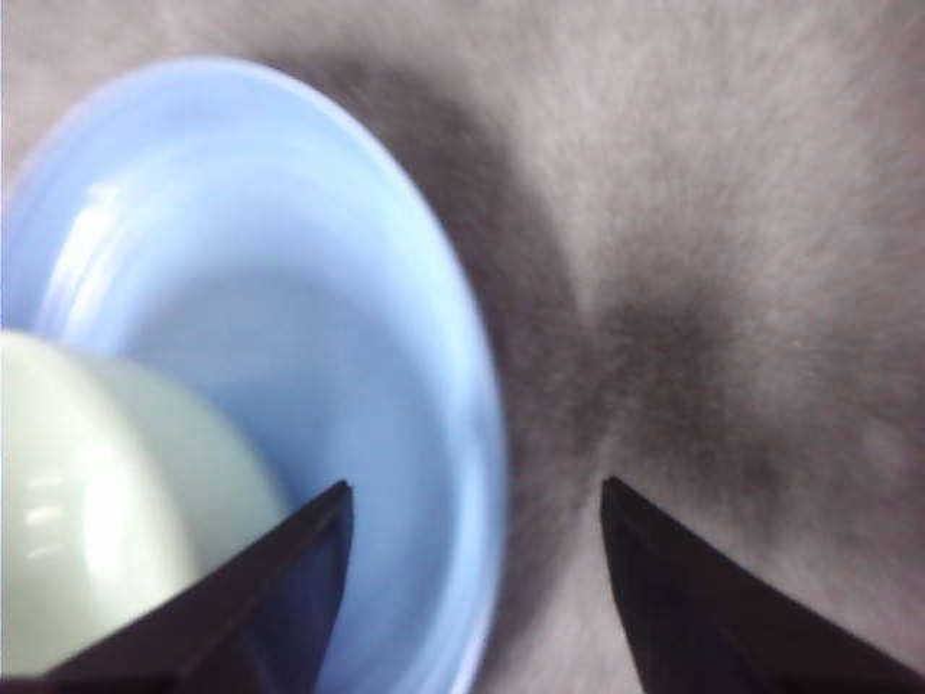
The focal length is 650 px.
From the gripper's perspective, how far above or below its aim is the plate at pixel [210, 227]?
Answer:
You need 36 millimeters up.
How much reach is still needed along the approach axis to get level with the plate at pixel [210, 227]?
Answer:
84 millimeters more.
How far sideways must you move the gripper to be aligned with the plate at pixel [210, 227]?
Answer:
My estimate is 77 millimeters left.
